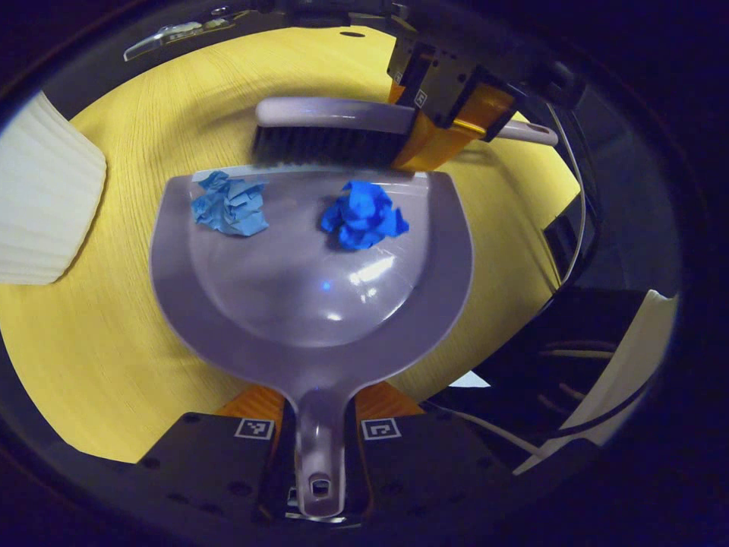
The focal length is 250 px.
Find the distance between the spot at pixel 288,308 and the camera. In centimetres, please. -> 15.3
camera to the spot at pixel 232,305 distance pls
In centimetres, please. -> 14.2
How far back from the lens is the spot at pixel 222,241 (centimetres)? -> 14.5
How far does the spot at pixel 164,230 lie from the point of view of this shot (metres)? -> 0.113
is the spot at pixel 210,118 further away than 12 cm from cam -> Yes
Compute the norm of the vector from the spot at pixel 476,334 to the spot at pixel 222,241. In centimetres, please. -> 22.2
